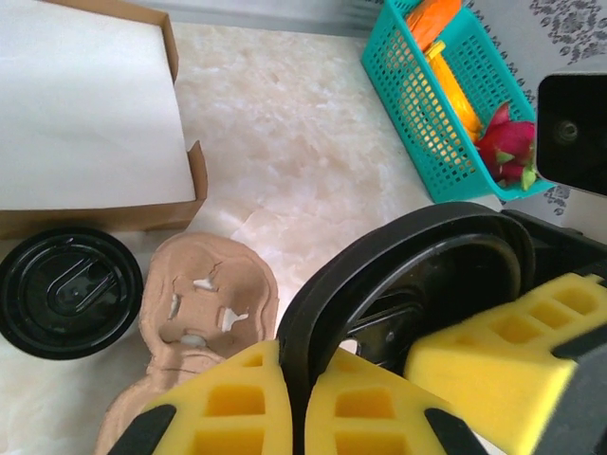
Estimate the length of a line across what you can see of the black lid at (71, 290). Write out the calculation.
True size ≈ 8.8 cm
Endpoints: (71, 227), (71, 358)
Size in pixels = 358 - 227 = 131 px
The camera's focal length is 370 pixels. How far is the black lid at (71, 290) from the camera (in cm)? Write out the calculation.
Depth = focal length × true size / size in pixels = 370 × 8.8 / 131 = 24.9 cm
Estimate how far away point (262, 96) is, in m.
0.465
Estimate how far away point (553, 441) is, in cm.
10.5
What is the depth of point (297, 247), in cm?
40.4
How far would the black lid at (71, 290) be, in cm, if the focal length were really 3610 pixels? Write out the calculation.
Depth = focal length × true size / size in pixels = 3610 × 8.8 / 131 = 242.5 cm
